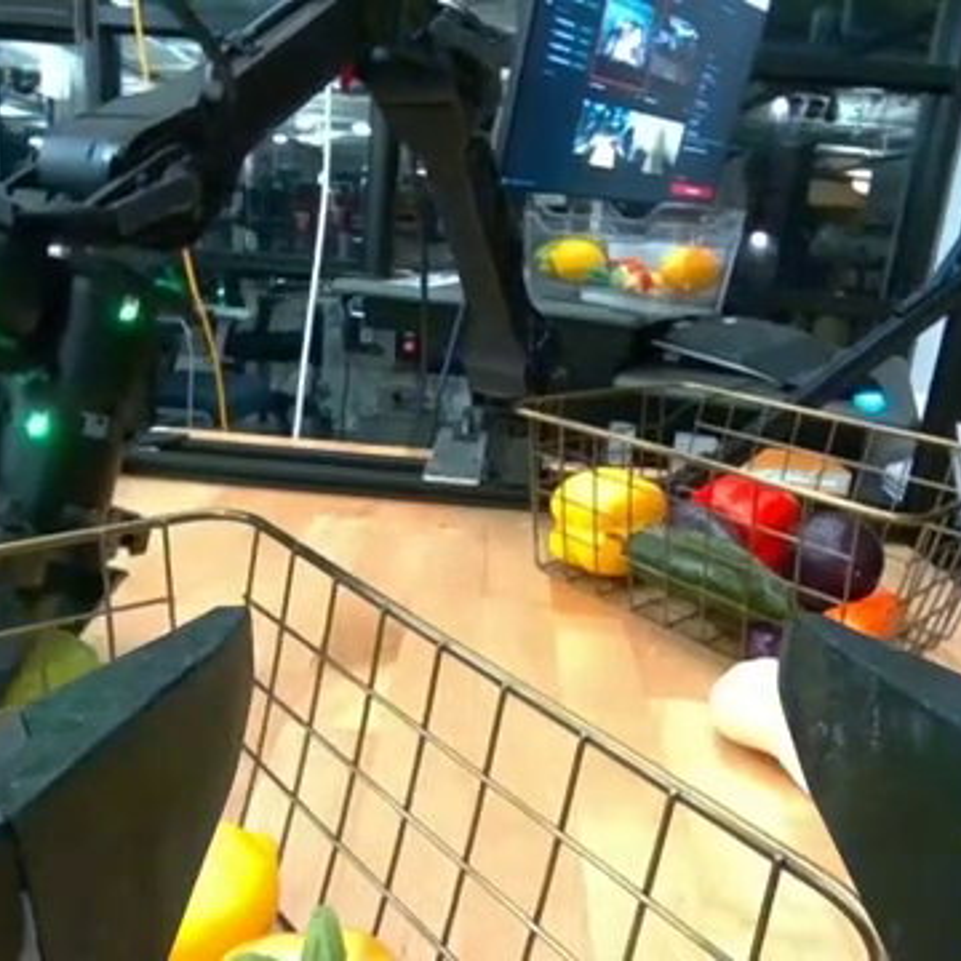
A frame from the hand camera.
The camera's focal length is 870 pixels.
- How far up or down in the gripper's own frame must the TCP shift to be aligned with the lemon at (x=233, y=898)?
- down by 0.160 m
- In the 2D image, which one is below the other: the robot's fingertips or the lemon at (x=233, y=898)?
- the lemon at (x=233, y=898)
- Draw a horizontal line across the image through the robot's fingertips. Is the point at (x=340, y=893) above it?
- no
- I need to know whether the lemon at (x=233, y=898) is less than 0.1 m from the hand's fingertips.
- no
